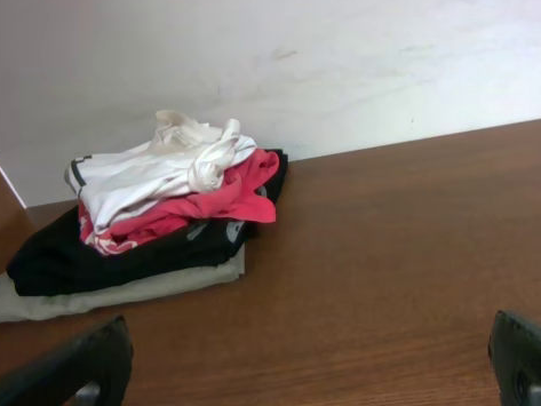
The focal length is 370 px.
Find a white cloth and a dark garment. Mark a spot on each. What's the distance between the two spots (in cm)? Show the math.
White cloth: pixel (173, 166), depth ≈ 39.3 cm
Dark garment: pixel (56, 267), depth ≈ 38.6 cm
Difference in the image plane ≈ 16.1 cm
Depth difference = 39.3 - 38.6 = 0.7 cm
Straight-line distance = √(difference in the image plane² + depth difference²) = √(16.1² + 0.7²) = 16.1 cm
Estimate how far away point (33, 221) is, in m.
0.618
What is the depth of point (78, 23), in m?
0.538
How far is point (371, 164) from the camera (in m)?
0.569
